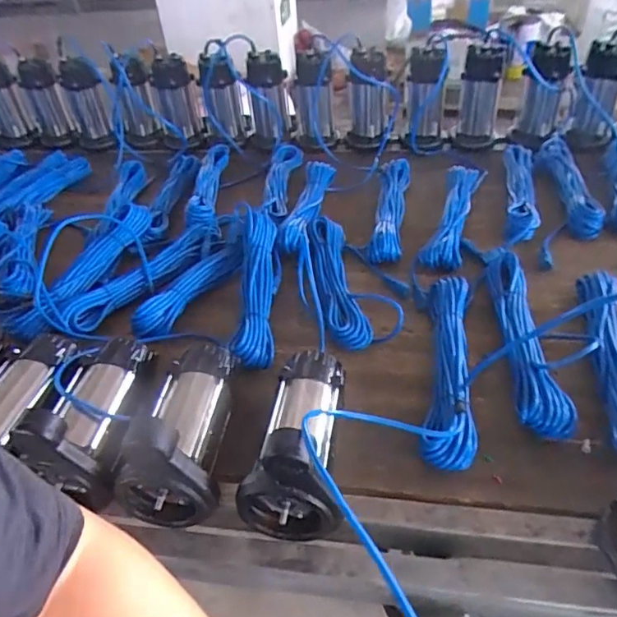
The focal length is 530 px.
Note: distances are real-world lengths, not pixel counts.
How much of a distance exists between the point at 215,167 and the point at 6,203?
2.004 ft

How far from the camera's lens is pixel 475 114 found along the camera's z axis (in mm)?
1247

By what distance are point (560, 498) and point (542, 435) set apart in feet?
0.264

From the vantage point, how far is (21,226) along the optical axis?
138.4cm

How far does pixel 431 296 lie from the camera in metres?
0.892

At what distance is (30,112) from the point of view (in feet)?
4.568

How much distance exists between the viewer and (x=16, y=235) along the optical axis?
4.470 feet

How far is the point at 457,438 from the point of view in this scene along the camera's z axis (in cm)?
64.8

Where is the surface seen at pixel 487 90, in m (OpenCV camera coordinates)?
(0.411, -0.499, 1.218)

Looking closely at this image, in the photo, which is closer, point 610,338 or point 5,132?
point 610,338

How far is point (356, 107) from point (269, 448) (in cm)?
99.6

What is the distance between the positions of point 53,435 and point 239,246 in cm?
50.3

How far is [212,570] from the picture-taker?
0.618 meters

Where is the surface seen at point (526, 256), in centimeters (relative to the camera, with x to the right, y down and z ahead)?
(40.0, -9.5, 97.2)

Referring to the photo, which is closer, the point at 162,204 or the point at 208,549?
the point at 208,549

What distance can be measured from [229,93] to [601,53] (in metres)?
0.824

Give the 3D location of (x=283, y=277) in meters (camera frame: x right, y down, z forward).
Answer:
(-0.049, -0.060, 1.019)

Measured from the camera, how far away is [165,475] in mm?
576

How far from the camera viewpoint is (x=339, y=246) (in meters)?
1.005

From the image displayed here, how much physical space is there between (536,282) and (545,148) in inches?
17.43

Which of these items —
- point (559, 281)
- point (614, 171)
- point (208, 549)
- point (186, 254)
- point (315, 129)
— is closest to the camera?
point (208, 549)

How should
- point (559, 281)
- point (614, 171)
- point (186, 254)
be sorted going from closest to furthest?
point (559, 281) → point (186, 254) → point (614, 171)

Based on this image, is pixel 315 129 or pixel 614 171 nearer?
pixel 614 171
